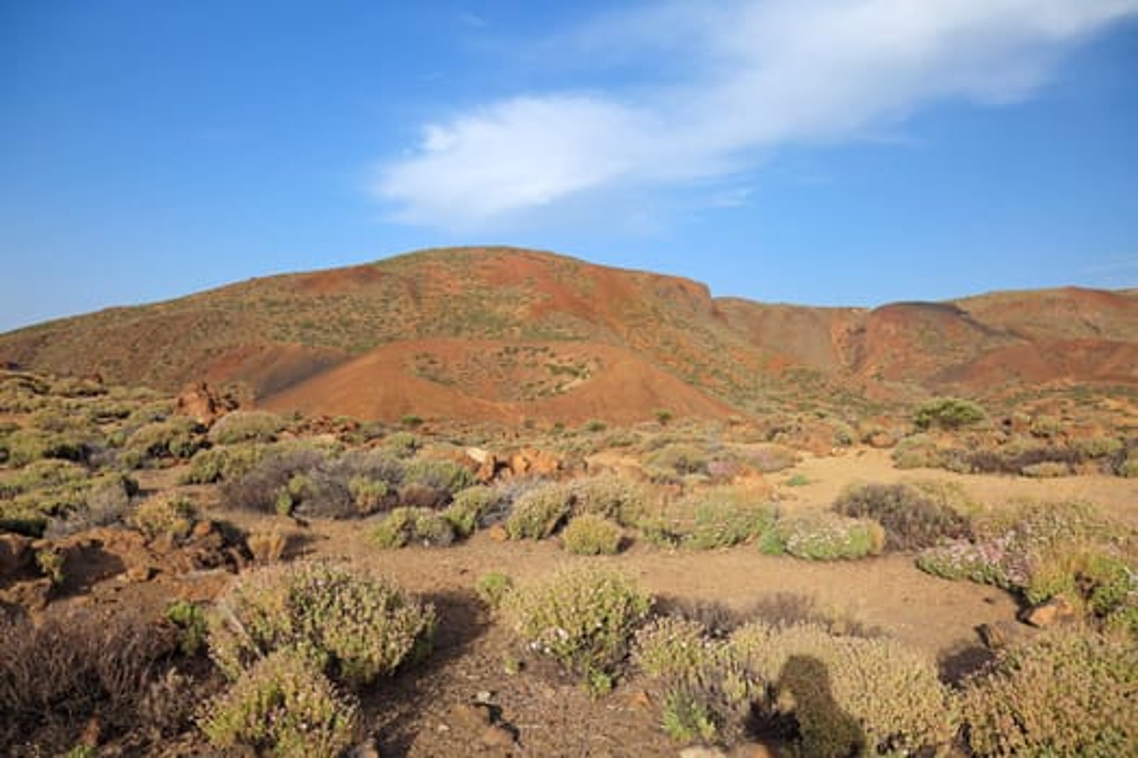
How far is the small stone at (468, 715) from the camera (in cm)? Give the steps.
Edges: (450, 713), (491, 719)
Real size ≈ 26.1 cm
Size in the image = √((491 − 450)² + (719 − 713)²) = 41 px
Focal length ≈ 680 px
Depth = focal length × real size ÷ size in the image = 680 × 26.1 ÷ 41 = 432.9 cm
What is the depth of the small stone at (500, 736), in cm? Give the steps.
Edges: (480, 735), (516, 735)
Real size ≈ 21.8 cm
Size in the image = 516 − 480 = 36 px
Depth = focal length × real size ÷ size in the image = 680 × 21.8 ÷ 36 = 411.8 cm
